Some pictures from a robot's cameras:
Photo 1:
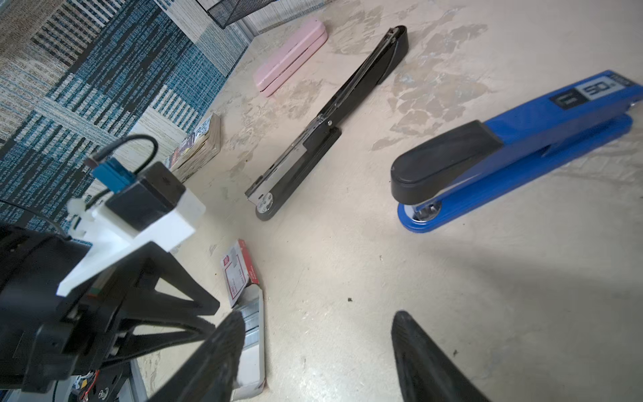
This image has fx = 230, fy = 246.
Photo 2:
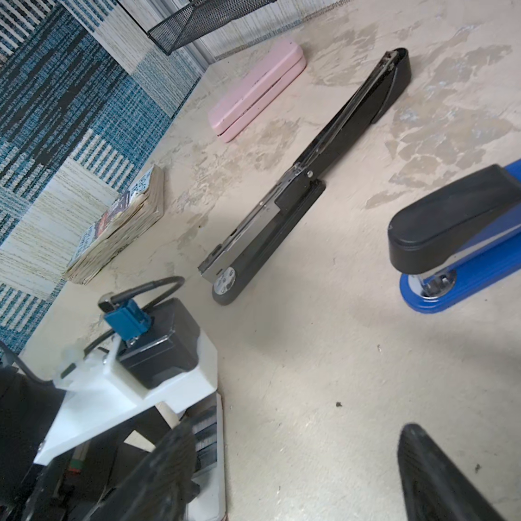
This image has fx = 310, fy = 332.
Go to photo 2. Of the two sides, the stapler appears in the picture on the right.
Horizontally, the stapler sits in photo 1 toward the right.
